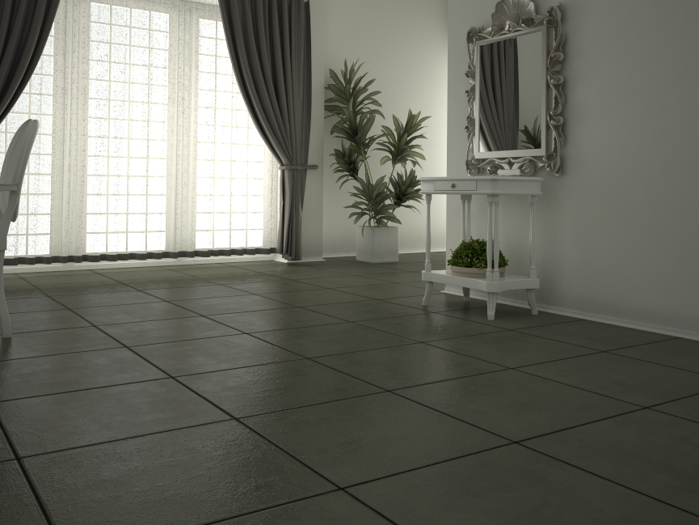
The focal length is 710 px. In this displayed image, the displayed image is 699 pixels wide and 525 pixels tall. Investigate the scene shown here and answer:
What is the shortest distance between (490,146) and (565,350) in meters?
1.73

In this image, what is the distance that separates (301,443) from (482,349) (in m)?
1.41

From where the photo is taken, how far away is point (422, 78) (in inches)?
324

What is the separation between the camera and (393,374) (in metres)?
2.85

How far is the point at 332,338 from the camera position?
11.5ft

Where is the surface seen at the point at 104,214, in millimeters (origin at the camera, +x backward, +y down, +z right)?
(-6133, -411, -2088)

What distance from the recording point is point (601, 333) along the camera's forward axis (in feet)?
12.0

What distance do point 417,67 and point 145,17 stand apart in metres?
3.33

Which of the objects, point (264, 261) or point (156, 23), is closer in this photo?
point (156, 23)

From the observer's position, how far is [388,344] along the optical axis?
3390 mm

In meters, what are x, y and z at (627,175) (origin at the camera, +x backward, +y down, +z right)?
(-3.80, -0.47, 1.50)

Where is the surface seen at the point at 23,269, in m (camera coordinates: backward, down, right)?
(-6.07, 0.05, -2.72)

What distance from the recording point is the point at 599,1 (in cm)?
386

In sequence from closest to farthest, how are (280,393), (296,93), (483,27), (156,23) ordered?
(280,393) → (483,27) → (156,23) → (296,93)

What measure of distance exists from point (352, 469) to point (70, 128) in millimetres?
4843

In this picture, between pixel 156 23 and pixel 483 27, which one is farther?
pixel 156 23

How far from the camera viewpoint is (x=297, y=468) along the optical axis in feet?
6.24

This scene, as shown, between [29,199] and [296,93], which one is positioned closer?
[29,199]

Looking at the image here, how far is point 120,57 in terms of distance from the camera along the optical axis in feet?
19.7

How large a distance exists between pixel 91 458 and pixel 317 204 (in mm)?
5415

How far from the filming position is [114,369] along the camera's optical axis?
114 inches

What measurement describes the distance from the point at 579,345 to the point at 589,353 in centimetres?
17

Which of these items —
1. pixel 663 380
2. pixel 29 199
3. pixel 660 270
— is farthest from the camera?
pixel 29 199
